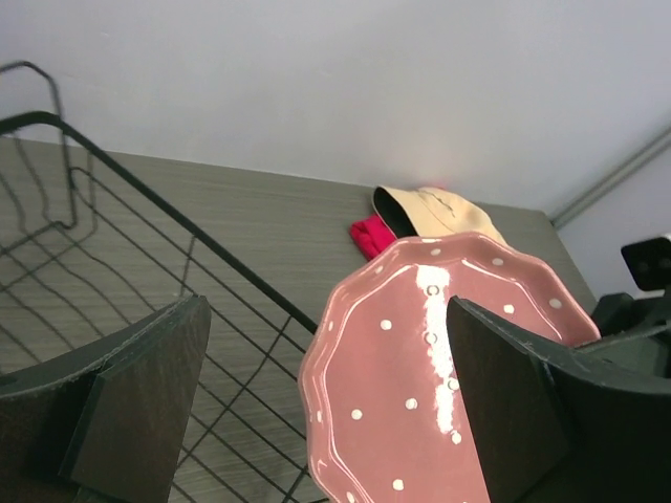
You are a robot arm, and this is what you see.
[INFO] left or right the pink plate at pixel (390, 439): right
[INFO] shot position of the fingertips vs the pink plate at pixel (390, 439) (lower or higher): higher
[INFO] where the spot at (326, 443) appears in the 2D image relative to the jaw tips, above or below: below
